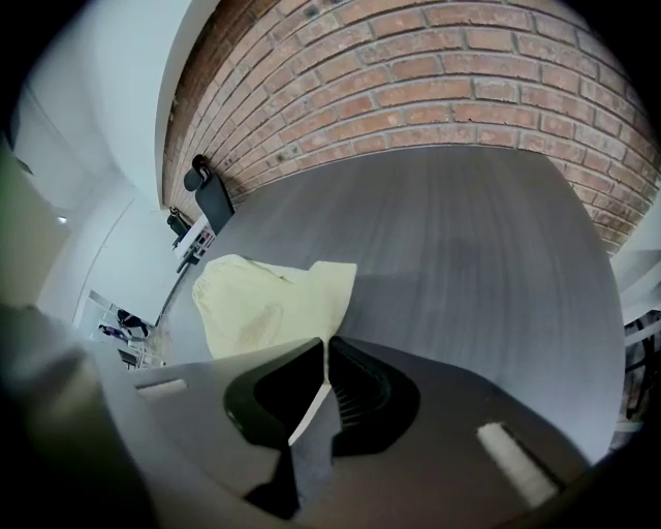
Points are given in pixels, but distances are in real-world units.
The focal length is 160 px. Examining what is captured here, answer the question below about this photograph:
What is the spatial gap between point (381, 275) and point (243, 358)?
0.183m

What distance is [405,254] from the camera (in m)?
0.206

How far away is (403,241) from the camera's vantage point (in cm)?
21.8

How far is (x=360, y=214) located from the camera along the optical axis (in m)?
0.291

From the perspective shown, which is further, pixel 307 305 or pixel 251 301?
pixel 251 301

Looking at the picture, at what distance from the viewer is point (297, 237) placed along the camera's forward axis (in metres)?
0.341

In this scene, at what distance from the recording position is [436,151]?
0.301 metres

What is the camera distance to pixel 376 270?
21.3 cm

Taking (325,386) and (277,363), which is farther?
(325,386)

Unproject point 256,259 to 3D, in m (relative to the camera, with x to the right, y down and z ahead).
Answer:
(-0.178, -0.002, 0.368)

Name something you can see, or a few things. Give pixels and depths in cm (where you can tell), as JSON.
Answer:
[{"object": "pants", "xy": [270, 305], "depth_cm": 26.6}, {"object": "brick wall", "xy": [435, 93]}]

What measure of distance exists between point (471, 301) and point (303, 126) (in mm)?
620

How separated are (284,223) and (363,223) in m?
0.224

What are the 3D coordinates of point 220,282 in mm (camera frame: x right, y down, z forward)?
(-309, 63, 395)

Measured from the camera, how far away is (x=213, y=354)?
26.4 cm

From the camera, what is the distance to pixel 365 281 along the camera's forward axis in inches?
8.34

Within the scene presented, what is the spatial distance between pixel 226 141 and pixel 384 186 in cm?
78.6

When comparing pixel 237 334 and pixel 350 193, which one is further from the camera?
pixel 350 193
